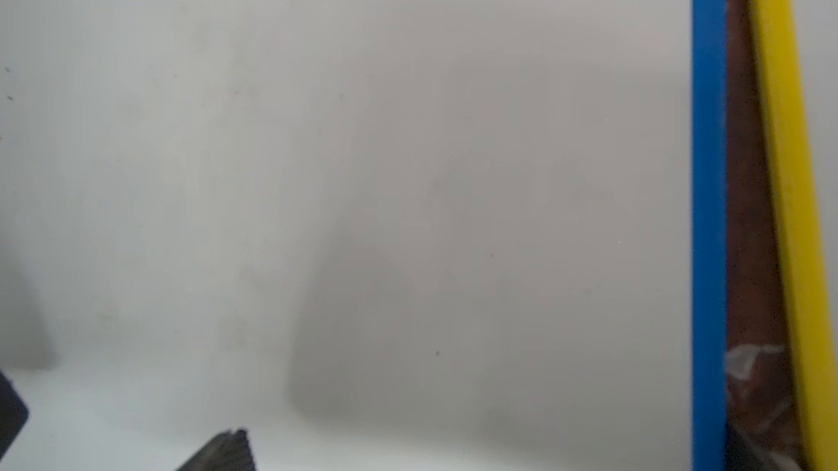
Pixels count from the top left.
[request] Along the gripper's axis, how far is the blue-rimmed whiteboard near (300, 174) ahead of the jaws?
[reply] around 1.6 in
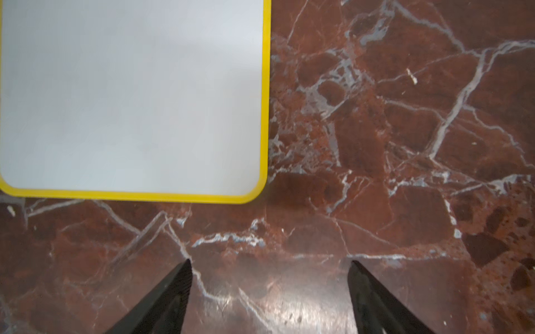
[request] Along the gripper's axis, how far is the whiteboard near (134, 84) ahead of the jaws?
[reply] around 3.5 in
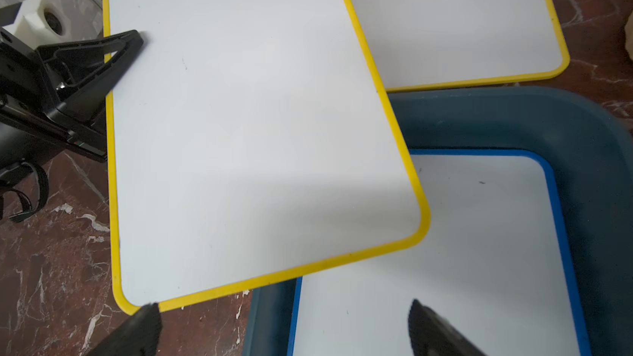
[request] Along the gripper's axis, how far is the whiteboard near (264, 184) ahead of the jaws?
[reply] around 3.2 in
